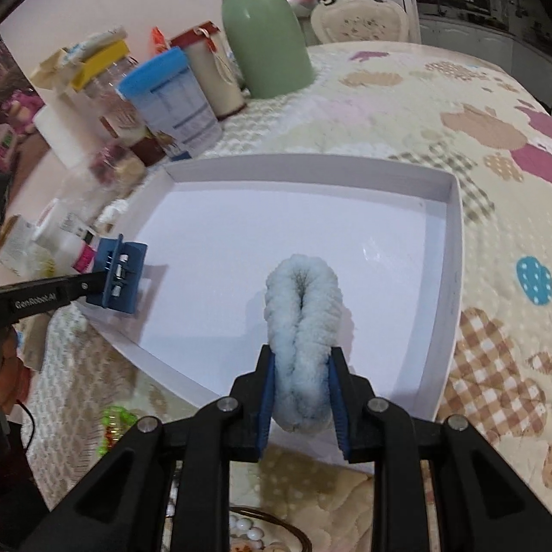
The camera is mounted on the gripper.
Quick check: width of the fluffy blue scrunchie?
=> 2.7 centimeters
The white tray or the fluffy blue scrunchie: which one is nearer the camera?
=> the fluffy blue scrunchie
depth from camera for the blue-lidded tin
=> 24.1 centimeters
